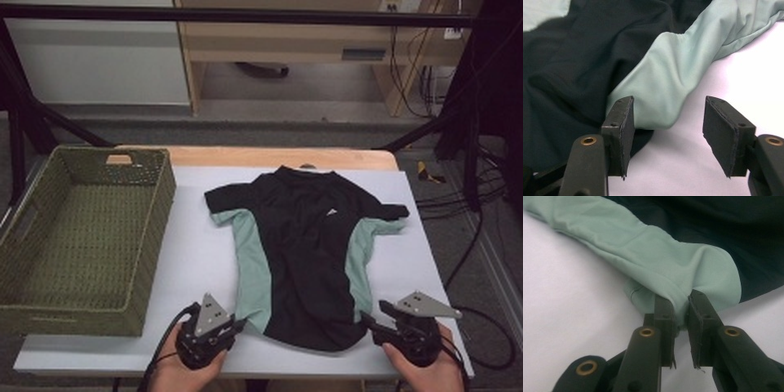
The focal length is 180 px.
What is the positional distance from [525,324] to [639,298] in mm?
87

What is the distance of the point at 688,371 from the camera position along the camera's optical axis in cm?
11.5

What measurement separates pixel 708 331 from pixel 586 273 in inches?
4.90

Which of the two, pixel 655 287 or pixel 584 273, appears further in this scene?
pixel 584 273

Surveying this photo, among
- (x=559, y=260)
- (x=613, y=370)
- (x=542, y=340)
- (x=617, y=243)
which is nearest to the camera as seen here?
(x=613, y=370)

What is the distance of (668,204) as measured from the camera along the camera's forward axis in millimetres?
200

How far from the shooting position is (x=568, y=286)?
153 millimetres

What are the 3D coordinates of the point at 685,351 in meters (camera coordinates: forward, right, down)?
(0.119, 0.022, 0.039)

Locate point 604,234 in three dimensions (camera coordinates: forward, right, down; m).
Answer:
(0.163, -0.044, -0.054)

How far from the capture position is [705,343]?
76 mm

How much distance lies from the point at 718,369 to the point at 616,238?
5.18 inches

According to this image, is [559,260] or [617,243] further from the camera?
[559,260]

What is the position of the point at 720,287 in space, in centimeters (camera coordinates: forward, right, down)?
(11.0, 4.2, -0.4)

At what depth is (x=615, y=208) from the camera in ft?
0.596

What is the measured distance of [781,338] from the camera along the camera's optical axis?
12.8 centimetres

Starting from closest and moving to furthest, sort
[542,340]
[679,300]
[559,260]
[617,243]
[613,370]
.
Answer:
[613,370] → [679,300] → [542,340] → [617,243] → [559,260]

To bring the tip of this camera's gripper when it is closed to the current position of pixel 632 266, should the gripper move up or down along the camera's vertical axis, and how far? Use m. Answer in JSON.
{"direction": "up", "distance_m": 0.025}

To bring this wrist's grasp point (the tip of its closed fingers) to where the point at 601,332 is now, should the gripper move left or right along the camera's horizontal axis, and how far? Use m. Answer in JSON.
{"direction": "left", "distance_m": 0.052}

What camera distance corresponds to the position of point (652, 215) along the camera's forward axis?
195 millimetres

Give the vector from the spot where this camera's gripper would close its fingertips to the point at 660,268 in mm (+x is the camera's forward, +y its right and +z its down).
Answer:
(3, -10, -24)

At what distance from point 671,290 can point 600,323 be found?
0.066 m

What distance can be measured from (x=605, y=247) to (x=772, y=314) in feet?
0.474

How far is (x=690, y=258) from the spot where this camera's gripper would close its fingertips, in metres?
0.039

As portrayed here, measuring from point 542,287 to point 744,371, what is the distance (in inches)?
6.24

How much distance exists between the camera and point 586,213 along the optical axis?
0.181m

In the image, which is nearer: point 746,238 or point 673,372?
point 673,372

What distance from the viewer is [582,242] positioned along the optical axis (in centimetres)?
16.8
